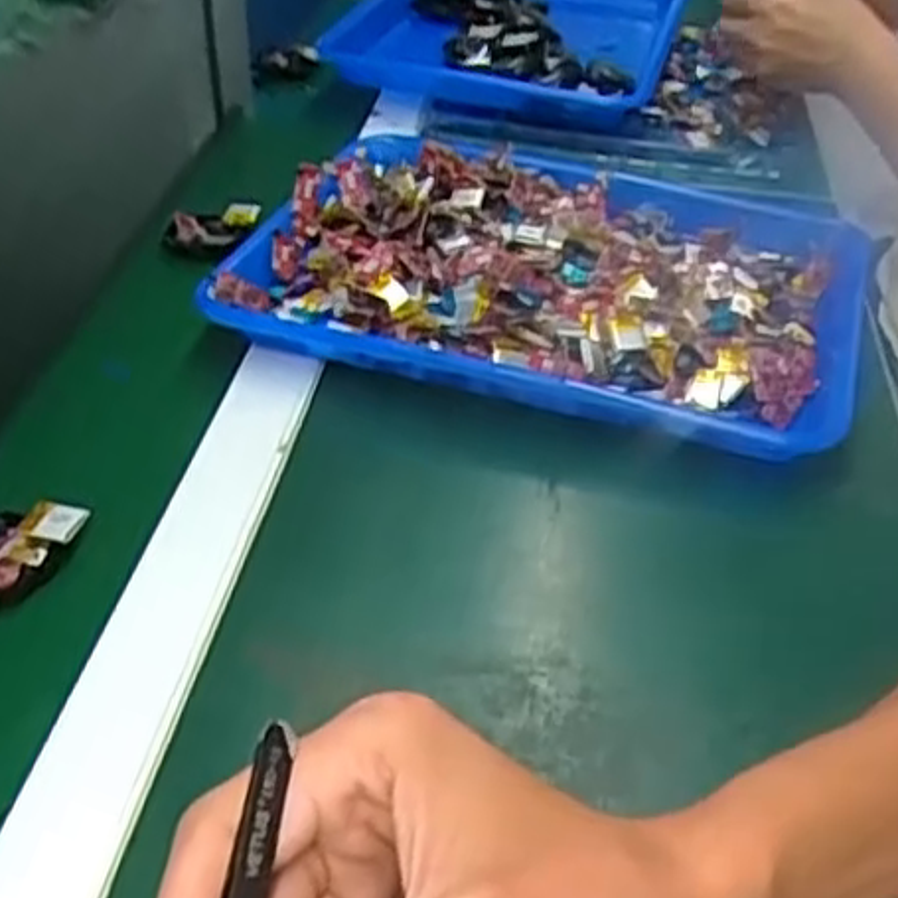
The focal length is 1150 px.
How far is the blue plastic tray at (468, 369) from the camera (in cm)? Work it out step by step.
Edges: (198, 284), (849, 425)
True span ≈ 38.5 cm
Span in pixels = √((849 - 198)² + (425 - 284)²) = 666 px
Depth = focal length · true span / span in pixels = 1150 · 38.5 / 666 = 66.5 cm
